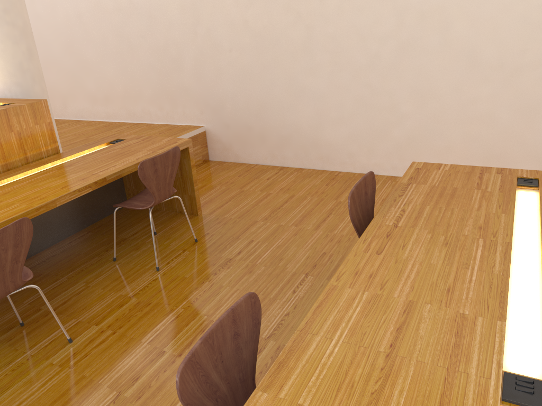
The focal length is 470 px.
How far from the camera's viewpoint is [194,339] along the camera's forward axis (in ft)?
7.41

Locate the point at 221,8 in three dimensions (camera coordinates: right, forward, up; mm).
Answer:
(-456, 4324, 1792)

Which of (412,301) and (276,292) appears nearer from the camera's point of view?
(412,301)

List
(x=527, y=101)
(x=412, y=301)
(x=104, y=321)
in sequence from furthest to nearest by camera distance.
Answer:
1. (x=527, y=101)
2. (x=104, y=321)
3. (x=412, y=301)

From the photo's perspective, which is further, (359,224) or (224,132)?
(224,132)

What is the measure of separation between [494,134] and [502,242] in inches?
90.0

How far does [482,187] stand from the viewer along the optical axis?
218cm

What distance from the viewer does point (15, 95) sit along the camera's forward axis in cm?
353

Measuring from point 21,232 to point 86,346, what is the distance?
2.12ft

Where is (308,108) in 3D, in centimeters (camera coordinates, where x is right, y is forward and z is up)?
(34, 430, 87)

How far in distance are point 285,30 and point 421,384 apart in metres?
3.60

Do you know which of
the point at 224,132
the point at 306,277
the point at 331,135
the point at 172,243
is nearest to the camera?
the point at 306,277

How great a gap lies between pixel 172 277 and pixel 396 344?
1.84 m

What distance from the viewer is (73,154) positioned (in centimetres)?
330

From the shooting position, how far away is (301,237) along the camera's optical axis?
125 inches

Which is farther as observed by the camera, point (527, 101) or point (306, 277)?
point (527, 101)

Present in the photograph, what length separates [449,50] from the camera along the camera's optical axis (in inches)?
142

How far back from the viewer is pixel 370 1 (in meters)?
3.72

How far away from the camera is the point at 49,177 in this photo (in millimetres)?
2817

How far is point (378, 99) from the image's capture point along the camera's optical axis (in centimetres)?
398

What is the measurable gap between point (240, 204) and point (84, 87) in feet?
9.48

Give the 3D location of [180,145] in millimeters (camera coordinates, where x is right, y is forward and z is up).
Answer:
(-648, 3352, 414)

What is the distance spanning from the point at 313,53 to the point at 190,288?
243 centimetres
